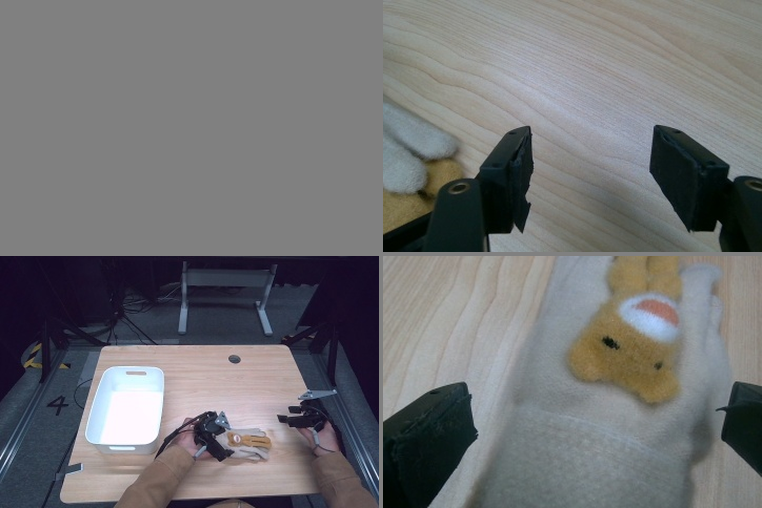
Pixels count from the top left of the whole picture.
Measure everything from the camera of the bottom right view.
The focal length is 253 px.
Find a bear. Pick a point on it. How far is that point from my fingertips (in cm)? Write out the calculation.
Where the fingertips would meet: at (603, 409), depth ≈ 11.2 cm
Bear: at (631, 348), depth ≈ 8.1 cm
Forward = object depth - fingertip depth = 8.1 - 11.2 = -3.1 cm
Right of the fingertips ≈ 0.6 cm
Down from the fingertips ≈ -2.2 cm
Straight-line distance = √(forward² + right² + down²) = √((-3.1)² + 0.6² + (-2.2)²) = 3.8 cm
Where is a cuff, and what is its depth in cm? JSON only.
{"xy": [590, 470], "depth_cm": 7.8}
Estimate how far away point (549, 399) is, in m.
0.087
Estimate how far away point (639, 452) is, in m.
0.082
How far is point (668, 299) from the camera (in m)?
0.085
